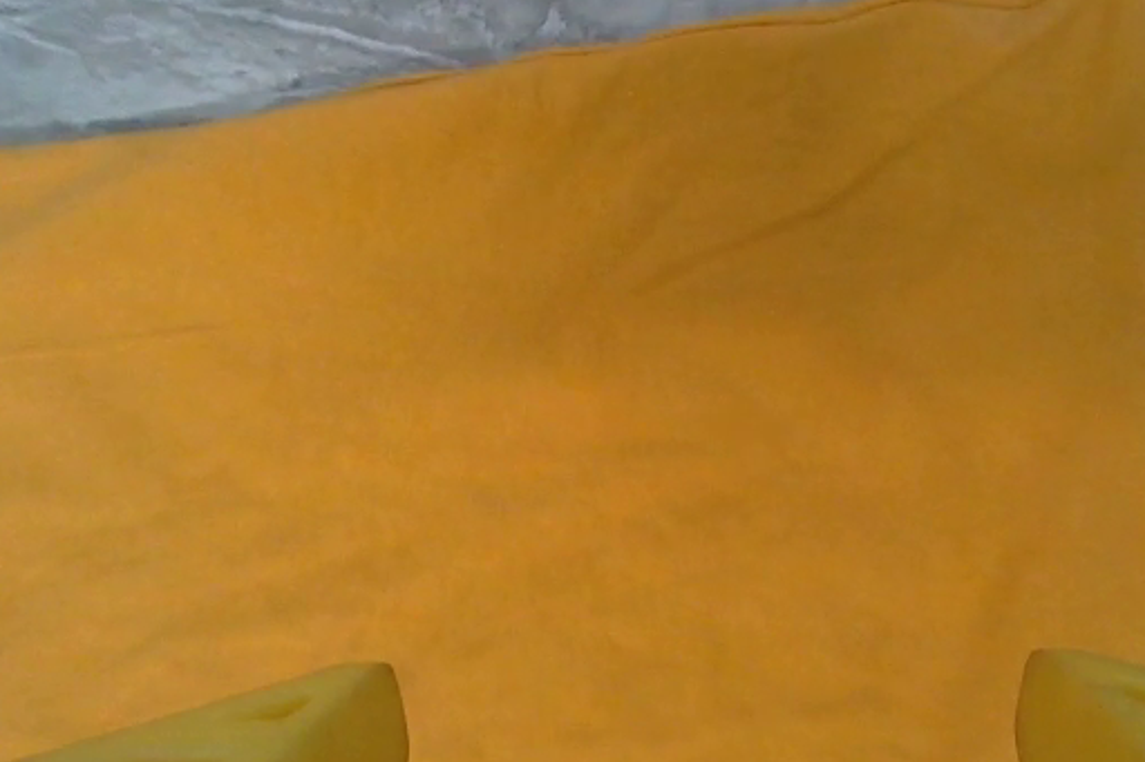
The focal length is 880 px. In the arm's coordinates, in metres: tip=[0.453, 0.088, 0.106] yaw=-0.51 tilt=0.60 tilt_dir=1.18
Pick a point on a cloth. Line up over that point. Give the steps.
Cloth: at (703, 392)
Spot straight below the gripper: (744, 609)
Error right in the picture ≈ -0.007 m
Error up in the picture ≈ 0.043 m
Picture right, in the arm's axes = (cos(yaw), sin(yaw)) = (cos(-0.51), sin(-0.51)) = (0.873, -0.488)
Picture up, in the arm's axes = (-sin(yaw), cos(yaw)) = (0.488, 0.873)
Move = error right * picture right + error up * picture up = -0.007 * (0.873, -0.488) + 0.043 * (0.488, 0.873) = (0.015, 0.041) m
Goal = tip + move = (0.453, 0.088) + (0.015, 0.041) = (0.468, 0.129) m
Distance to move = sqrt(0.015^2 + 0.041^2) = 0.044 m
Lined up already (within 0.02 m)? 0.044 >= 0.02, so no
